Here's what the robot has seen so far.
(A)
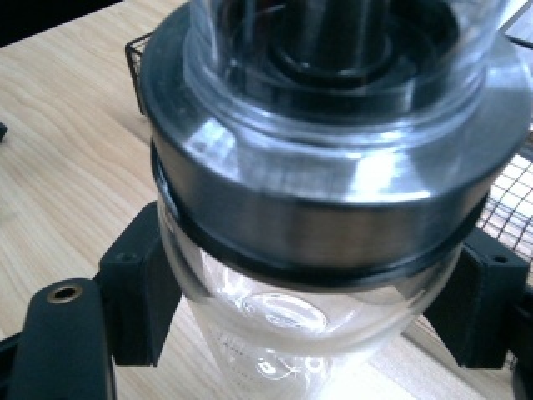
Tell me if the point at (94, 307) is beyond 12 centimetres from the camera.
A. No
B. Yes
A. No
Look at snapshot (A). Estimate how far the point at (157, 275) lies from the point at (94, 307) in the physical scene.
1.6 centimetres
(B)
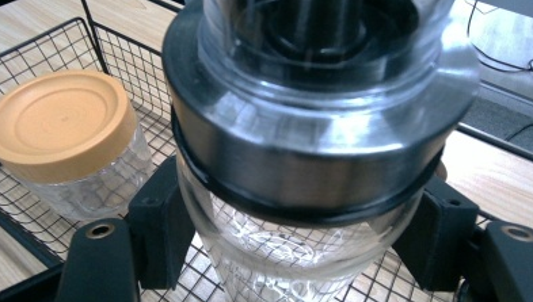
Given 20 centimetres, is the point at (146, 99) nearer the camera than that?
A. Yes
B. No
B. No
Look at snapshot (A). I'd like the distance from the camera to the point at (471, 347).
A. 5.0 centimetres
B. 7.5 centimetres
B. 7.5 centimetres
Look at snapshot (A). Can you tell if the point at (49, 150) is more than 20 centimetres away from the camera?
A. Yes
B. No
A. Yes
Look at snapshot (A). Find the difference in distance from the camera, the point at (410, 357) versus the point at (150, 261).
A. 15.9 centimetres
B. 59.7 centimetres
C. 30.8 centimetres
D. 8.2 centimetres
A. 15.9 centimetres
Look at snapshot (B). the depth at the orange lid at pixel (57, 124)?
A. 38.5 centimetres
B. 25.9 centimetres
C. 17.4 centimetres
C. 17.4 centimetres
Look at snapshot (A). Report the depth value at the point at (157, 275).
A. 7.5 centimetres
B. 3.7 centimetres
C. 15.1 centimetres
A. 7.5 centimetres
